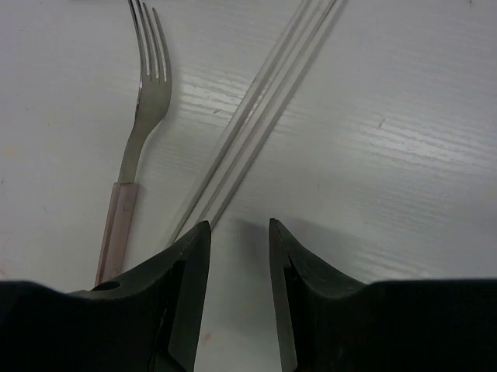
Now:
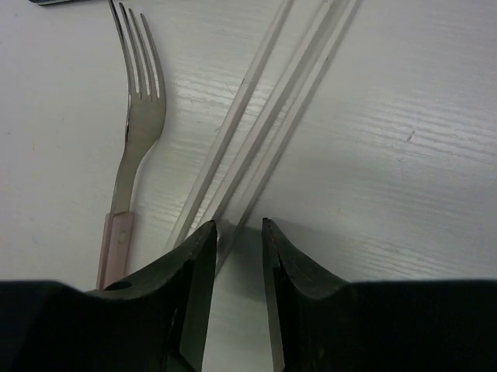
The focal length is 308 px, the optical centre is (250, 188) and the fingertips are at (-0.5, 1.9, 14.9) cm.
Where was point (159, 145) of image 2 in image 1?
[164, 125]
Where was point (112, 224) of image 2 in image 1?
[119, 192]
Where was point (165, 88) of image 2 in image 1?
[171, 74]
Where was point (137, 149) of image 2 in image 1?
[144, 125]
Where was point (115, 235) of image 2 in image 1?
[121, 203]
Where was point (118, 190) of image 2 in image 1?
[125, 161]
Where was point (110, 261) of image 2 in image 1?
[115, 228]
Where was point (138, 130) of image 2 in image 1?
[146, 108]
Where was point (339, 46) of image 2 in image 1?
[322, 46]
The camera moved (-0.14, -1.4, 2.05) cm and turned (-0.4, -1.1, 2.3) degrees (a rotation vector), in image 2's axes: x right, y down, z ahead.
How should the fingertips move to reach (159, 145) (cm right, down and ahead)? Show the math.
In image 1: (164, 125)
Lens distortion: small
With the camera's turn undone = (164, 125) rotated by (0.4, 1.1, -2.3) degrees = (168, 126)
Parallax in y = 126 - 145 = -19 px
Pixels from centre = 126 - 188 = -62 px
Depth = (focal length · move down - pixels from centre · move ahead) / parallax = (308 · (-1.4) - (-62) · 2.05) / (-19) = (-431.2 - (-127.1)) / (-19) = -304.1 / (-19) = 16.0 cm
Right of the camera = (x - centre x) · depth / focal length = (159 - 250) · 16.0 / 308 = -4.7 cm
Down from the camera = (y - centre y) · depth / focal length = (145 - 188) · 16.0 / 308 = -2.2 cm
Offset = (right, down, depth) - fingertips = (-4.7, -2.2, 16.0) - (-0.5, 1.9, 14.9) = (-4.2, -4.1, 1.1) cm
Is that point where the fingertips would close? no
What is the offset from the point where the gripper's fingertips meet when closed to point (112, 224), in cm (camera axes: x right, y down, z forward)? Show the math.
In image 1: (119, 192)
Lens distortion: small
With the camera's turn undone = (119, 192) rotated by (0.4, 1.1, -2.3) degrees = (126, 195)
Parallax in y = 195 - 224 = -29 px
Pixels from centre = 195 - 188 = 7 px
Depth = (focal length · move down - pixels from centre · move ahead) / parallax = (308 · (-1.4) - 7 · 2.05) / (-29) = (-431.2 - 14.35) / (-29) = -445.55 / (-29) = 15.4 cm
Right of the camera = (x - centre x) · depth / focal length = (112 - 250) · 15.4 / 308 = -6.9 cm
Down from the camera = (y - centre y) · depth / focal length = (224 - 188) · 15.4 / 308 = 1.8 cm
Offset = (right, down, depth) - fingertips = (-6.9, 1.8, 15.4) - (-0.5, 1.9, 14.9) = (-6.4, -0.1, 0.5) cm
Is that point where the fingertips would close? no
